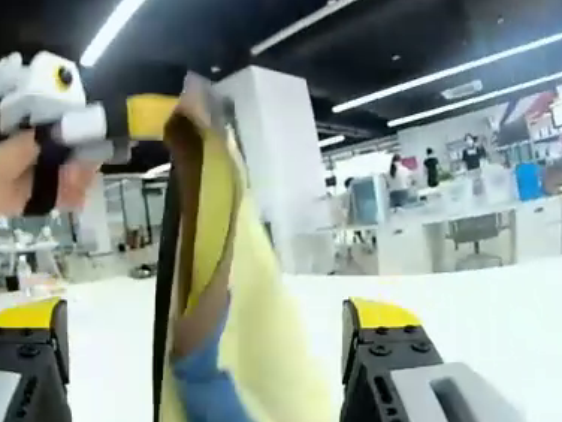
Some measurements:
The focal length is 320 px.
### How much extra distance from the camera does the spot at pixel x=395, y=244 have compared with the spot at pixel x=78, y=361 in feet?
The spot at pixel x=395, y=244 is 6 ft farther back.

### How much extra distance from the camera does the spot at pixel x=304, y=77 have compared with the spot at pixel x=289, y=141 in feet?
The spot at pixel x=304, y=77 is 2 ft farther back.

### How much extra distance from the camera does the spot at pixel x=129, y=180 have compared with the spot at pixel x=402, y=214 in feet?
The spot at pixel x=129, y=180 is 11 ft farther back.

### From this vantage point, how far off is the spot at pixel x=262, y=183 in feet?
About 11 ft.

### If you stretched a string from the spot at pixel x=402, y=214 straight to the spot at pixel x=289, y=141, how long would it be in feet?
It's about 5 ft.

